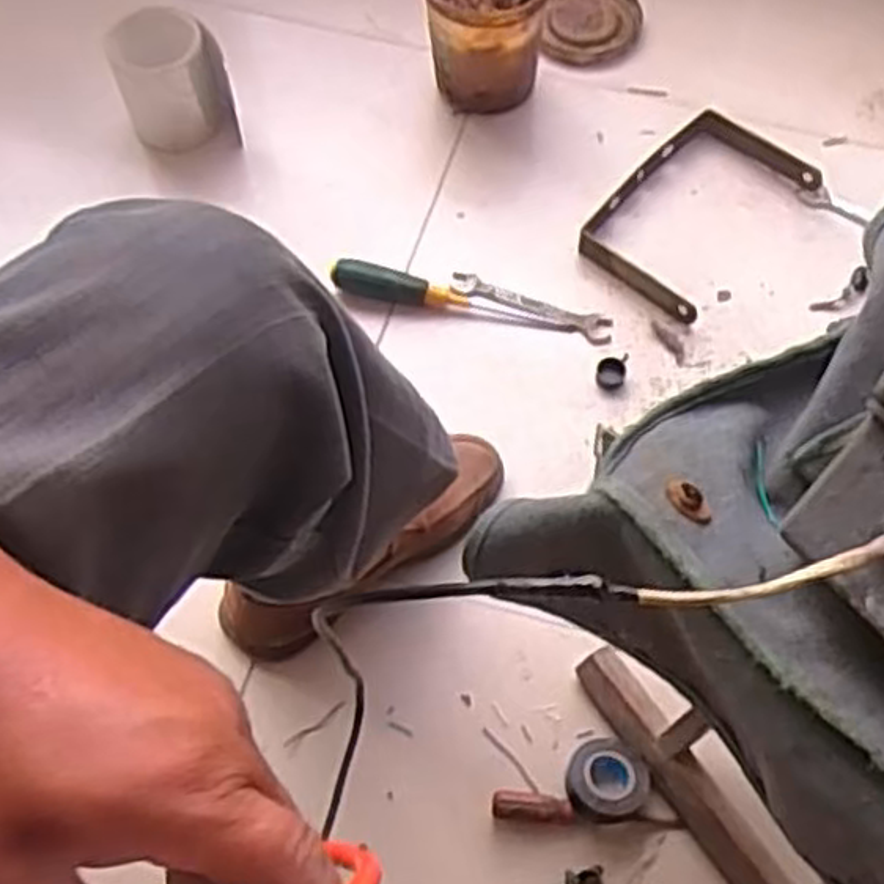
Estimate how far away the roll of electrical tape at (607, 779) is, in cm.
79.9
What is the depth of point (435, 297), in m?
0.985
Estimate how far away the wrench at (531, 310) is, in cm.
102.0
